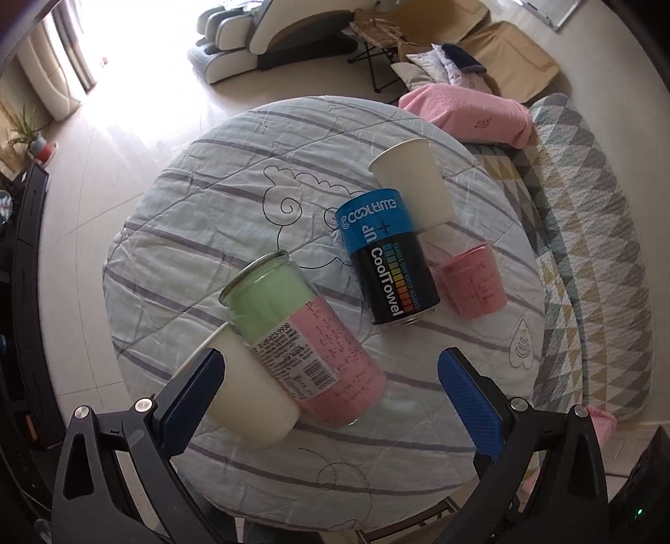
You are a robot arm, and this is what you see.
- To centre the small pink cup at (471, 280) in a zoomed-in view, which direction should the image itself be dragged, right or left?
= left
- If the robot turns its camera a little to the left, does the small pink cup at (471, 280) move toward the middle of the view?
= no
